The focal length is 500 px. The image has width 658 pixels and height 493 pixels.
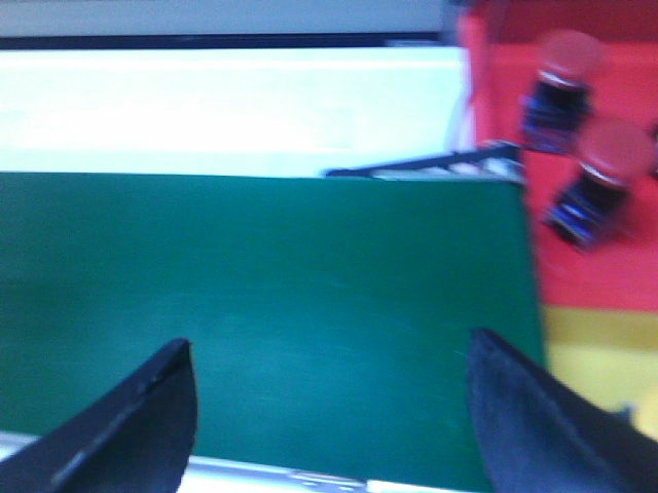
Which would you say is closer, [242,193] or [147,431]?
[147,431]

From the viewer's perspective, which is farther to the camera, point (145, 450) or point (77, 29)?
point (77, 29)

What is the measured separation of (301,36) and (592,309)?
1.045 ft

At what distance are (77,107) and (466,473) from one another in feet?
1.346

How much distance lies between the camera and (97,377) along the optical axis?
240mm

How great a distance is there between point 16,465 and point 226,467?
0.168m

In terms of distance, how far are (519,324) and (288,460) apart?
0.390 ft

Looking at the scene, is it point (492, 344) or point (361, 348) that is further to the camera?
point (361, 348)

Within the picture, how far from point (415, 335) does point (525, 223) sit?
0.082 meters

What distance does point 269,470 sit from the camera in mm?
215

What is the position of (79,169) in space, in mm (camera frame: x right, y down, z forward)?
(-197, -52, 396)

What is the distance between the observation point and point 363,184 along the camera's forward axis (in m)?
0.277

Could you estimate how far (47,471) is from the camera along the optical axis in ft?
0.217

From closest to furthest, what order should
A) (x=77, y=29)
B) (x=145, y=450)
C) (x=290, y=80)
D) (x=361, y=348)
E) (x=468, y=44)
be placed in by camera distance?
1. (x=145, y=450)
2. (x=361, y=348)
3. (x=468, y=44)
4. (x=290, y=80)
5. (x=77, y=29)

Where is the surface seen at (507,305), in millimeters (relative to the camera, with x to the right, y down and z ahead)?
(82, 32, 236)

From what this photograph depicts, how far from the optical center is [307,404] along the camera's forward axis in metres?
0.225

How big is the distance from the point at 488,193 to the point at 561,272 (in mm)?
86

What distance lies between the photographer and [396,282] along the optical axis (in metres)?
0.248

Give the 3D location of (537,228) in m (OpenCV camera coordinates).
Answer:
(0.132, -0.005, 0.326)

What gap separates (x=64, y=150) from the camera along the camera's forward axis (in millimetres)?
410

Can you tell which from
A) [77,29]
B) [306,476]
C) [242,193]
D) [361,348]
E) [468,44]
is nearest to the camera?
[306,476]

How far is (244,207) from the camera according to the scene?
0.278m

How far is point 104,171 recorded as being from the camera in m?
0.394
